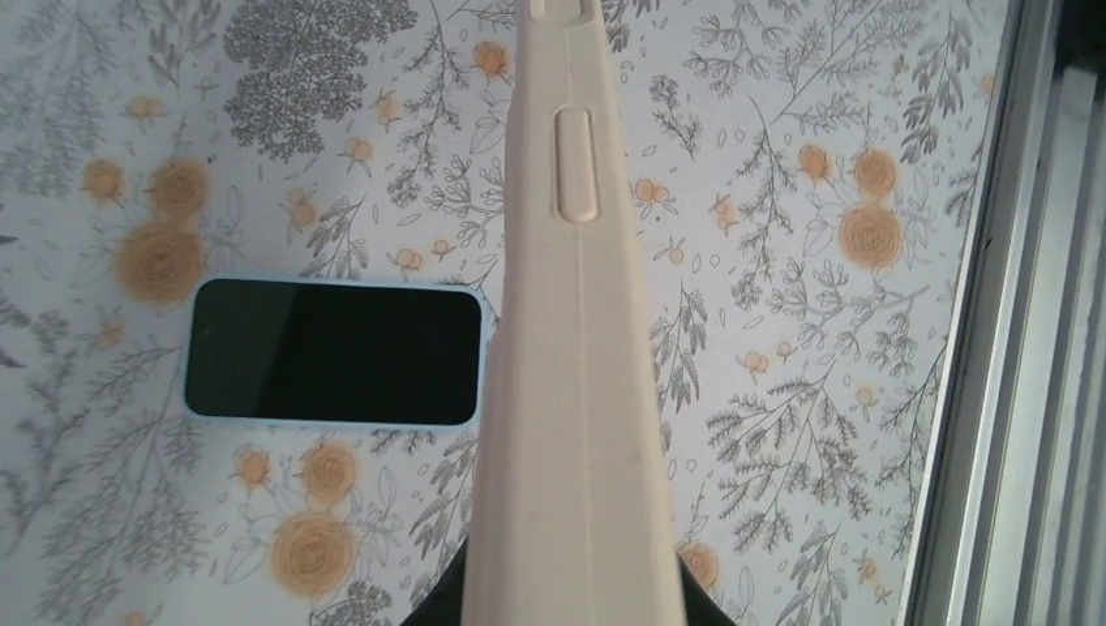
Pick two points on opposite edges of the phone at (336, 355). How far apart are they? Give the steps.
Actual size ≈ 7.1 cm
Edge pixels: (333, 421), (341, 282)
Size in the image = √((341 - 333)² + (421 - 282)²) = 139 px
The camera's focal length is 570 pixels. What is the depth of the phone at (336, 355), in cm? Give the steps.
Distance = focal length × actual size / size in the image = 570 × 7.1 / 139 = 29.1 cm
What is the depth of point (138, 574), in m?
0.28
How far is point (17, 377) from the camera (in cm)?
28.4
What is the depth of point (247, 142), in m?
0.31
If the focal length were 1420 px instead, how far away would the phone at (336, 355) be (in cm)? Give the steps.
Distance = focal length × actual size / size in the image = 1420 × 7.1 / 139 = 72.5 cm
